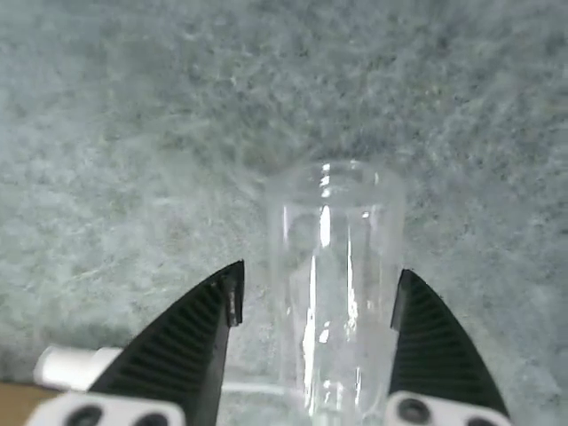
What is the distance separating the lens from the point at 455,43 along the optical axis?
0.404 ft

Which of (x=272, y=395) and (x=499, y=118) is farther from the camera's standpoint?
(x=272, y=395)

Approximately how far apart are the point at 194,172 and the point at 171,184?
0.44 inches

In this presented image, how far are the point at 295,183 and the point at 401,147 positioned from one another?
0.040m

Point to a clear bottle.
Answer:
(342, 257)

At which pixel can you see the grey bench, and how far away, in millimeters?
(134, 106), 146 millimeters

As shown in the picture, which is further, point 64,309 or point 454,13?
point 64,309

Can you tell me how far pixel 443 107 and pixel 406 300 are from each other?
6.4 cm

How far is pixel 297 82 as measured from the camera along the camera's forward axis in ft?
0.442

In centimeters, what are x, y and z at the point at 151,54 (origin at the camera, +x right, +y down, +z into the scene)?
(-4.8, -5.4, 13.7)

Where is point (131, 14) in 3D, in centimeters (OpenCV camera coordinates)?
(-5.3, -6.6, 13.3)

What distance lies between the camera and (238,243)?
0.538 feet

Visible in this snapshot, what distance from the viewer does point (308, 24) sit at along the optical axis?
4.99 inches

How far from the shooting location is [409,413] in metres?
0.074

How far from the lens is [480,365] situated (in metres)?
0.087

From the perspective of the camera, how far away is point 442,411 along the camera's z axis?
7.3cm

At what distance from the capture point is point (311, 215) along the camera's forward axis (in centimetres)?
15.4

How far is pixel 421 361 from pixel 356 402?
0.378ft
